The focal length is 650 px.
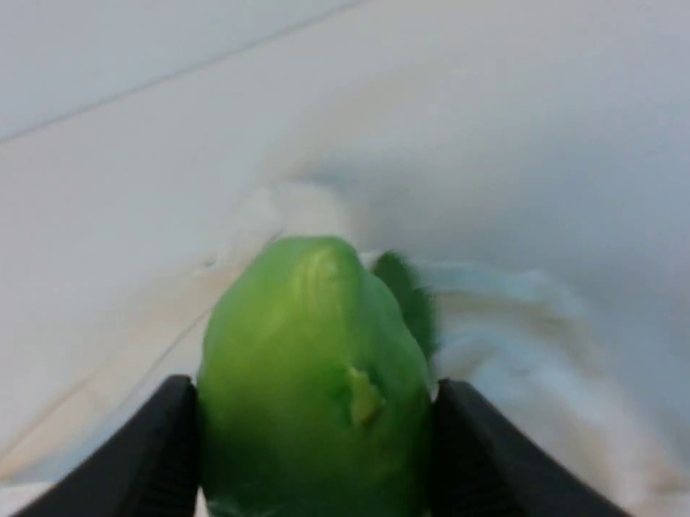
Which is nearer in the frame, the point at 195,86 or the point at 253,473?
the point at 253,473

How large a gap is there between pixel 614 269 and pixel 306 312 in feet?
0.969

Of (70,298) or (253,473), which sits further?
(70,298)

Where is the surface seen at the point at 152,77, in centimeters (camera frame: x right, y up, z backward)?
(-12.4, 11.7, -41.6)

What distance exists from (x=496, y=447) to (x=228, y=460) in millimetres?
41

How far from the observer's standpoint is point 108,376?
364mm

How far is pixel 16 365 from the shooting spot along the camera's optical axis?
37.3 cm

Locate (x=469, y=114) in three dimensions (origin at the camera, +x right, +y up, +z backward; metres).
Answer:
(0.073, 0.085, -0.391)

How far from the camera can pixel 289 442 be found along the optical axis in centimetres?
9.5

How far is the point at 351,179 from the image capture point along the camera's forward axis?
390mm

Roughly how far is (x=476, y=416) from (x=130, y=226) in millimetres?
336

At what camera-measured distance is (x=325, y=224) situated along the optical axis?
0.381m

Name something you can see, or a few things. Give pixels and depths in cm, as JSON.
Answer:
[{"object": "green vegetable", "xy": [314, 373], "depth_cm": 9.5}]

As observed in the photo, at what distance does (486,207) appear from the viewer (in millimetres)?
376

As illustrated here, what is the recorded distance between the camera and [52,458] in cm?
34.8

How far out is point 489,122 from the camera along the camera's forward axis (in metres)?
0.388

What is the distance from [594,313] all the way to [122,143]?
29.8 cm
